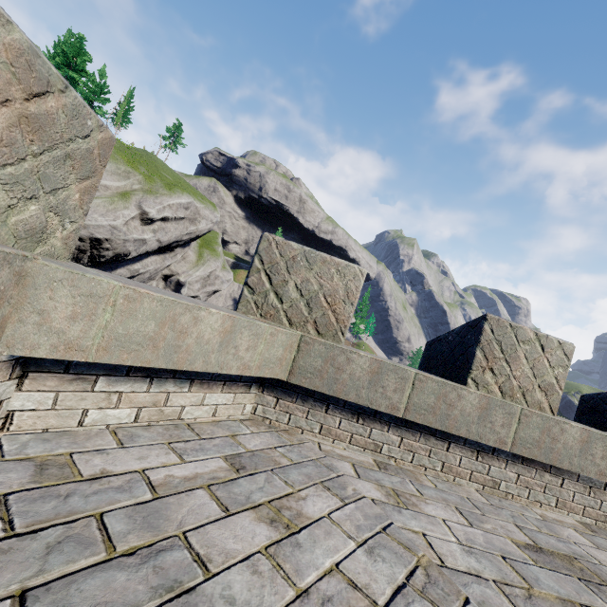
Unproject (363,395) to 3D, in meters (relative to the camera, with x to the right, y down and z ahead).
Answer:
(0.65, 1.01, 3.30)

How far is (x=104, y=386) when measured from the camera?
210cm

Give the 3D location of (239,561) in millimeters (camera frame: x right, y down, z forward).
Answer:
(-301, 1210, 1426)

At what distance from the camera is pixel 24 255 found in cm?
147

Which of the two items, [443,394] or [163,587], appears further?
[443,394]

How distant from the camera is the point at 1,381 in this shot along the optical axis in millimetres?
1620

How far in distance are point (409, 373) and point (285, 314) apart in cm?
154

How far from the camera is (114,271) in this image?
111ft

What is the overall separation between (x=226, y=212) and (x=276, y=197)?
12661 millimetres

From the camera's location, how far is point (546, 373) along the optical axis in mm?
3939

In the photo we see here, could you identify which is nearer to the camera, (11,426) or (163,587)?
(163,587)

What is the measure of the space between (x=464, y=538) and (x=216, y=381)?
7.74ft

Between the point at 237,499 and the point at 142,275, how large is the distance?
4168cm

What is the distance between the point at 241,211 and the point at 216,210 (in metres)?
31.2

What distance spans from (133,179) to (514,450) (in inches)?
1552

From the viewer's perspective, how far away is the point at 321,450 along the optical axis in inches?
122

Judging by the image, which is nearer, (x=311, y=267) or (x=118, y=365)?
(x=118, y=365)

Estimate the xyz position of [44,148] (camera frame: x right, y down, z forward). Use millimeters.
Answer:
(-1451, -867, 1697)

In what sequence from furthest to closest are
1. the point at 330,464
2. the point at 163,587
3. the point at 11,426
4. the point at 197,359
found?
1. the point at 330,464
2. the point at 197,359
3. the point at 11,426
4. the point at 163,587

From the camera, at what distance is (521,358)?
3.90m

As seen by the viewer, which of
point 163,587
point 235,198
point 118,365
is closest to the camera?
point 163,587

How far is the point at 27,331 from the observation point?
1566mm

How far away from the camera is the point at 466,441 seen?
11.6ft
